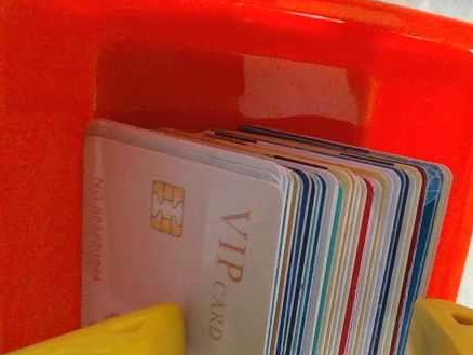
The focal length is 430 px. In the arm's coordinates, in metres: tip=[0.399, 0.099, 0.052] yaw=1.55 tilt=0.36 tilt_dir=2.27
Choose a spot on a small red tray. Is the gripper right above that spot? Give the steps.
Small red tray: at (54, 44)
Spot straight below the gripper: (297, 325)
Offset right in the picture ≈ -0.043 m
Offset up in the picture ≈ 0.060 m
Picture right, in the arm's axes = (cos(yaw), sin(yaw)) = (cos(1.55), sin(1.55)) = (0.021, 1.000)
Picture up, in the arm's axes = (-sin(yaw), cos(yaw)) = (-1.000, 0.021)
Move = offset right * picture right + offset up * picture up = -0.043 * (0.021, 1.000) + 0.060 * (-1.000, 0.021) = (-0.061, -0.042) m
Goal = tip + move = (0.399, 0.099) + (-0.061, -0.042) = (0.338, 0.057) m
Length of the move = sqrt((-0.061)^2 + (-0.042)^2) = 0.074 m
Lined up (within 0.02 m)? 0.074 >= 0.02, so no
